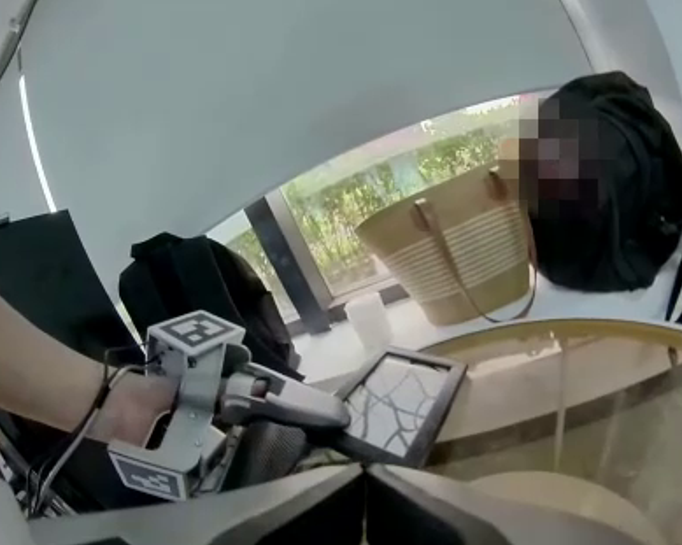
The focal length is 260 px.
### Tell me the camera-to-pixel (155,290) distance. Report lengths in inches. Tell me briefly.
I'd say 19.8 inches.

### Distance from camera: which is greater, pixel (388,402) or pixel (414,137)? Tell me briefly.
That's pixel (414,137).

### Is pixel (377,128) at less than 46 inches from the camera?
yes

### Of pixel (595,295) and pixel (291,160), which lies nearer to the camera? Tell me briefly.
Pixel (595,295) sits closer.

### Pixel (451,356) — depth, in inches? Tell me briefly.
Looks like 13.0 inches.

